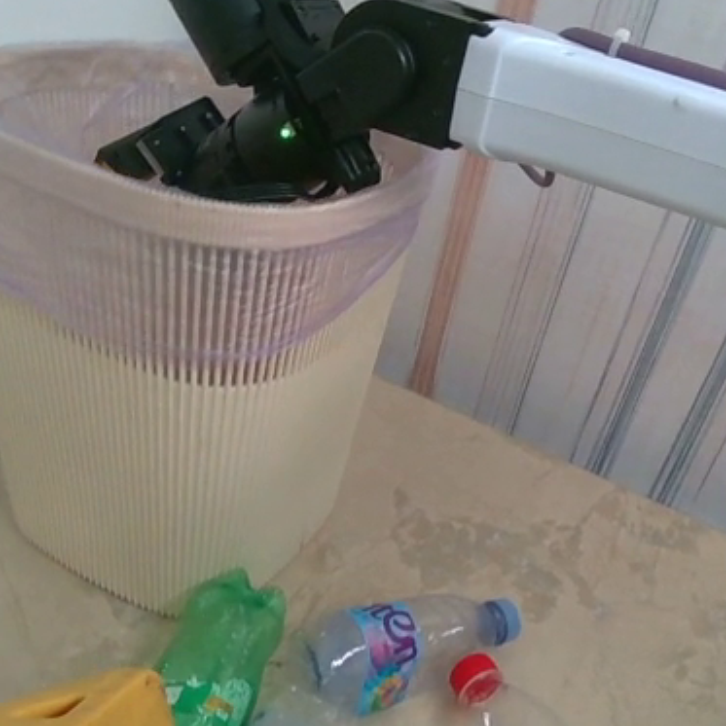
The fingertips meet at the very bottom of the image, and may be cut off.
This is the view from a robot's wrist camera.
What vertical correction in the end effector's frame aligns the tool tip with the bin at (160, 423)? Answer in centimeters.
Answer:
The gripper should go 10.8cm down.
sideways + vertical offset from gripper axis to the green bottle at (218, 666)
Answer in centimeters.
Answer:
Move 14.0cm left and 23.9cm down.
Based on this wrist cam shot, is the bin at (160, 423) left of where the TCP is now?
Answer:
yes
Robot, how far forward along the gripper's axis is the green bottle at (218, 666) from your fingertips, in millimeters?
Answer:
About 249mm along the axis.
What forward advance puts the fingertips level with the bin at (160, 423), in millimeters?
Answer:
It's 291mm.
